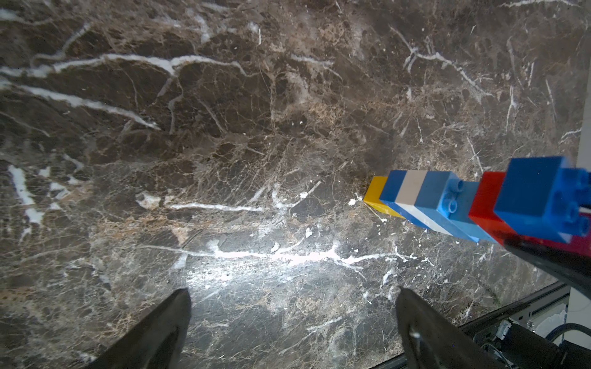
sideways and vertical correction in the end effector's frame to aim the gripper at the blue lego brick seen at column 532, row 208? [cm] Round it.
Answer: To center the blue lego brick seen at column 532, row 208 on the tool axis, the gripper moves 12 cm right and 3 cm up.
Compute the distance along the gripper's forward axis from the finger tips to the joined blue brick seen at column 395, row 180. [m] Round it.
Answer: Looks like 0.12 m.
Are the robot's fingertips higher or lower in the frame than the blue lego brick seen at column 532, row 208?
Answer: In the frame, the robot's fingertips appear lower than the blue lego brick seen at column 532, row 208.
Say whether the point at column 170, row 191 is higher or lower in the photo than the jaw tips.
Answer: In the photo, the point at column 170, row 191 appears higher than the jaw tips.
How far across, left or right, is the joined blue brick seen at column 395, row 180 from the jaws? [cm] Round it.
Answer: Should be 10 cm right.
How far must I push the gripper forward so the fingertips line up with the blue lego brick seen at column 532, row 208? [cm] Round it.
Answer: The blue lego brick seen at column 532, row 208 is 2 cm ahead.
